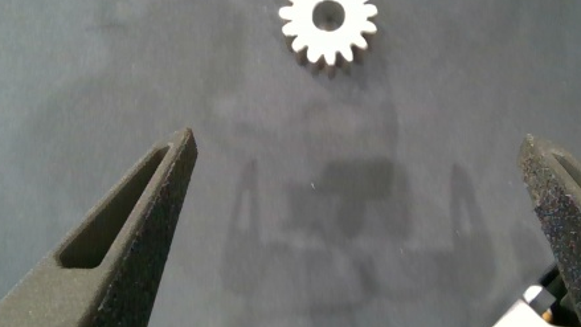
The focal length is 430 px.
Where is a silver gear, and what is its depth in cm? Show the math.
Position in the image: (331, 3)
Opposite edges: (285, 24), (376, 9)
Size in the image = √((376 - 285)² + (24 - 9)²) = 92 px
Actual size ≈ 4.1 cm
Depth = focal length × actual size / size in the image = 430 × 4.1 / 92 = 19.2 cm
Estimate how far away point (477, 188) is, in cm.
21.3
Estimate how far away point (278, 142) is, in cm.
21.4
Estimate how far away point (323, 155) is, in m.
0.213
